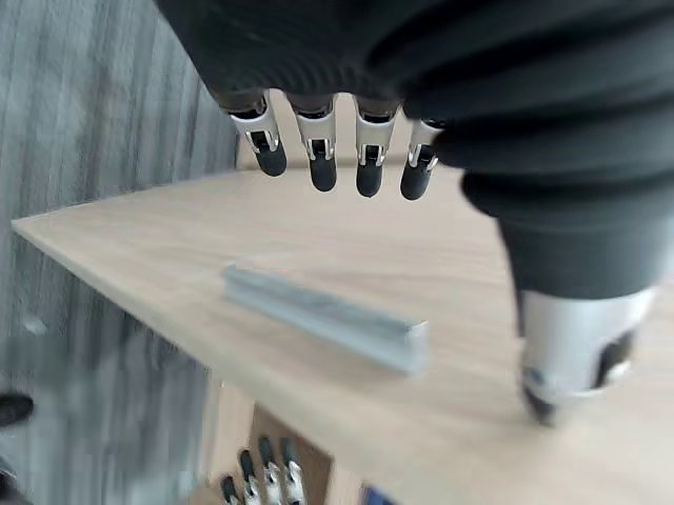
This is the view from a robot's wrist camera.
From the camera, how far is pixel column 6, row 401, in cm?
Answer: Looking through the camera, pixel column 6, row 401 is about 52.9 cm away.
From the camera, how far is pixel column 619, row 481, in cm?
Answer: Looking through the camera, pixel column 619, row 481 is about 7.5 cm away.
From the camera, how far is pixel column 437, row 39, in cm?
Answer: Looking through the camera, pixel column 437, row 39 is about 5.0 cm away.
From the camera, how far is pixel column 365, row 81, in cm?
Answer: Looking through the camera, pixel column 365, row 81 is about 6.9 cm away.
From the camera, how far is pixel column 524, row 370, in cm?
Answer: Looking through the camera, pixel column 524, row 370 is about 7.8 cm away.
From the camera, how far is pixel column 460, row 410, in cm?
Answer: Looking through the camera, pixel column 460, row 410 is about 9.6 cm away.
